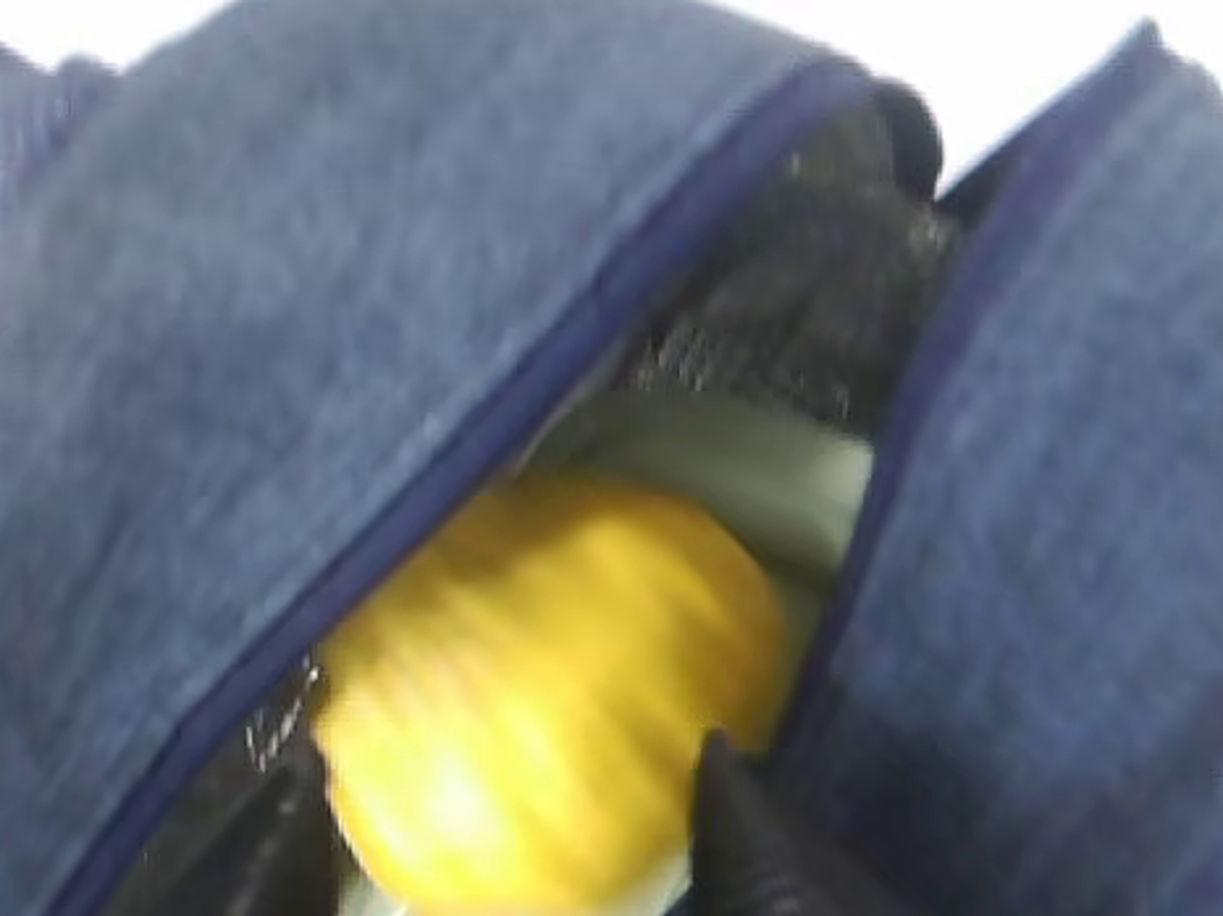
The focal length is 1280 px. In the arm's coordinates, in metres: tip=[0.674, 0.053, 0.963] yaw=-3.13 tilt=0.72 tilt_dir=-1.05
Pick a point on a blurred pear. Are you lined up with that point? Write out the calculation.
Blurred pear: pixel (544, 688)
Going straight down, the gripper lands at: (510, 844)
Offset right in the image: about 0.005 m
Offset up in the image: about 0.015 m
Image right, in the arm's axes = (cos(yaw), sin(yaw)) = (cos(-3.13), sin(-3.13)) = (-1.000, -0.012)
Image up, in the arm's axes = (-sin(yaw), cos(yaw)) = (0.012, -1.000)
Move = offset right * image right + offset up * image up = 0.005 * (-1.000, -0.012) + 0.015 * (0.012, -1.000) = (-0.005, -0.015) m
Goal = tip + move = (0.674, 0.053) + (-0.005, -0.015) = (0.669, 0.038) m
Distance to move = sqrt((-0.005)^2 + (-0.015)^2) = 0.016 m
Lined up (within 0.02 m)? 0.016 < 0.02, so yes
